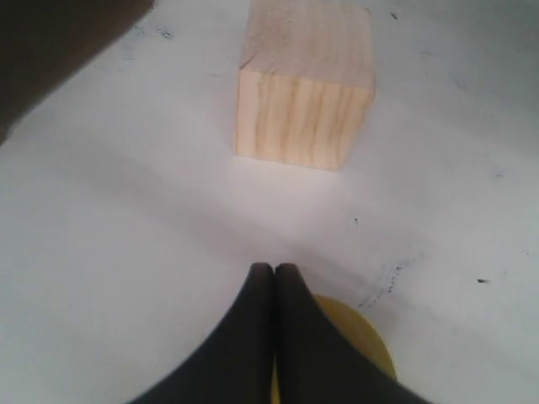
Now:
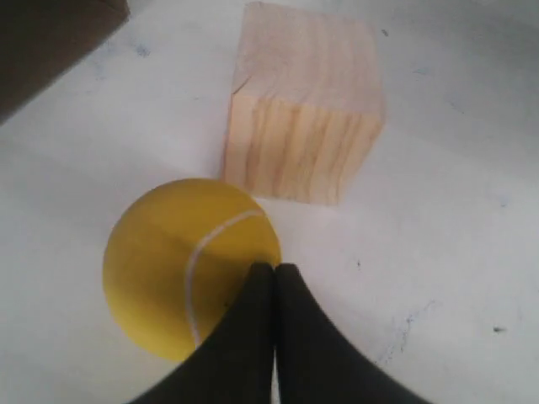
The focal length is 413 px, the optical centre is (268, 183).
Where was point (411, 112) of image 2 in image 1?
[414, 86]
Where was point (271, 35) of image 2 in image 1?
[276, 17]
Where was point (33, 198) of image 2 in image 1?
[76, 162]
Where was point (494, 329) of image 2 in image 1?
[478, 280]
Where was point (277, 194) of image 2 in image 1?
[284, 160]
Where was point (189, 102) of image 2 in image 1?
[207, 80]
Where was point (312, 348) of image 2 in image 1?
on the gripper
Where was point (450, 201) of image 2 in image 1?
[446, 168]
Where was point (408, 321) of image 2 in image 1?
[397, 269]
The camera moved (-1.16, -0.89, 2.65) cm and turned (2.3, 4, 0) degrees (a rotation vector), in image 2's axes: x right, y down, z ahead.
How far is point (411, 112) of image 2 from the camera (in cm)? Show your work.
Same point in image 1: (414, 86)
Lens distortion: small
Without the rotation = (414, 86) rotated by (-2.3, -4, 0) degrees = (381, 105)
Shift in x = 381 - 411 = -30 px
Pixels from centre = 381 - 268 = 113 px
Depth = (focal length × move right - pixels from centre × move ahead) / shift = (413 × (-1.16) - 113 × 2.65) / (-30) = (-479.08 - 299.45) / (-30) = -778.53 / (-30) = 26.0 cm
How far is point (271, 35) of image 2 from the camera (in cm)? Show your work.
Same point in image 1: (276, 17)
Lens distortion: small
Without the rotation = (276, 17) rotated by (-2.3, -4, 0) degrees = (247, 36)
Shift in x = 247 - 271 = -24 px
Pixels from centre = 247 - 268 = -21 px
Depth = (focal length × move right - pixels from centre × move ahead) / shift = (413 × (-1.16) - (-21) × 2.65) / (-24) = (-479.08 - (-55.65)) / (-24) = -423.43 / (-24) = 17.6 cm
